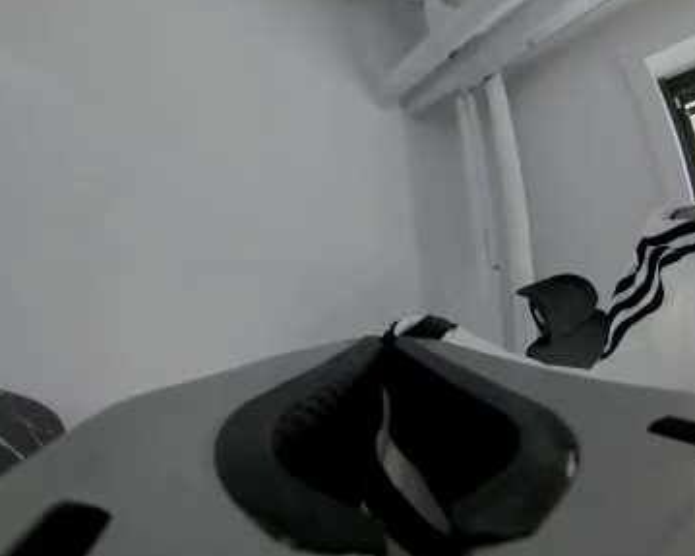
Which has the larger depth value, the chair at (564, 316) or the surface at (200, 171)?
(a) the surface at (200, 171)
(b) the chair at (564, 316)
a
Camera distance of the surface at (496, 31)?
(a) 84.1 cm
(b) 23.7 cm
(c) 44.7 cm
a
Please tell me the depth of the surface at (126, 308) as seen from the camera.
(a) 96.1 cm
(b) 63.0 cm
a
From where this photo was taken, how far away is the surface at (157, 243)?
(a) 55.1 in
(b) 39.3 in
b
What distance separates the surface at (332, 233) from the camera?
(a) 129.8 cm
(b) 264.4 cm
a
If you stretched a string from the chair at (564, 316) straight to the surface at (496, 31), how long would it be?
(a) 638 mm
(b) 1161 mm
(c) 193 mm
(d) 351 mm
b
